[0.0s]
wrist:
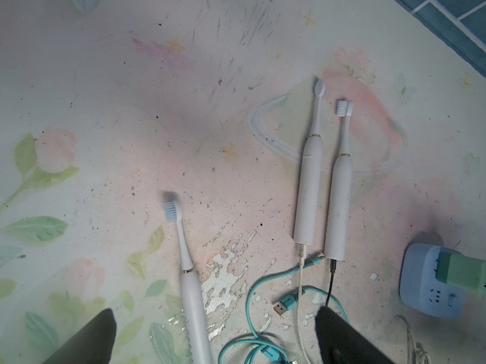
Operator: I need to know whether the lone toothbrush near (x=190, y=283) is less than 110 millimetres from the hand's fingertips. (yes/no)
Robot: No.
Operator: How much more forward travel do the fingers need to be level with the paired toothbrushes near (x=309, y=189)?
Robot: About 179 millimetres.
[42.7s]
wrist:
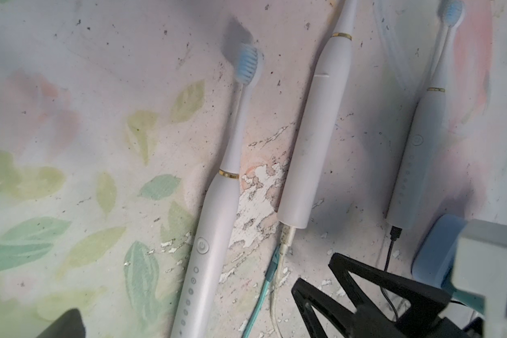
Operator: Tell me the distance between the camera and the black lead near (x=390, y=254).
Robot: About 334 millimetres.
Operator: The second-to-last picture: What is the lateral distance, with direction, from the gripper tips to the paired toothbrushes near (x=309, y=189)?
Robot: 123 millimetres right.
